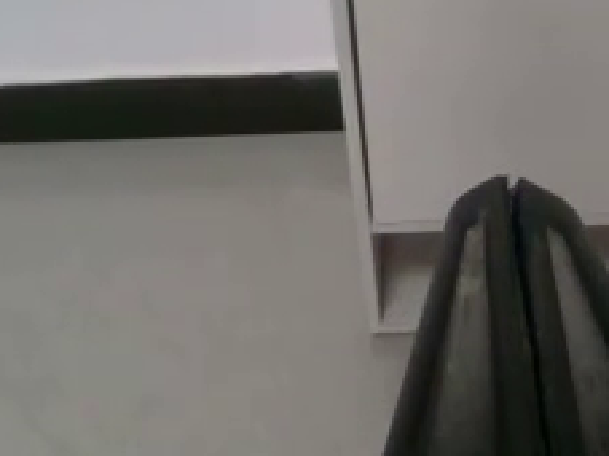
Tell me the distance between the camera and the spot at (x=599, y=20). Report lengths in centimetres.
48cm

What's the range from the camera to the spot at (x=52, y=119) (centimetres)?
87cm

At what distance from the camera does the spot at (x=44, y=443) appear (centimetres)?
70cm

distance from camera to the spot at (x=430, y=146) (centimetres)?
56cm

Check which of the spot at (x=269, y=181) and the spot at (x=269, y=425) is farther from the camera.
the spot at (x=269, y=181)

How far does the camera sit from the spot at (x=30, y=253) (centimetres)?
81cm

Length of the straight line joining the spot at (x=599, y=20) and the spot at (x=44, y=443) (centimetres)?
51cm

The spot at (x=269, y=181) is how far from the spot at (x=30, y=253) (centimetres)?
22cm

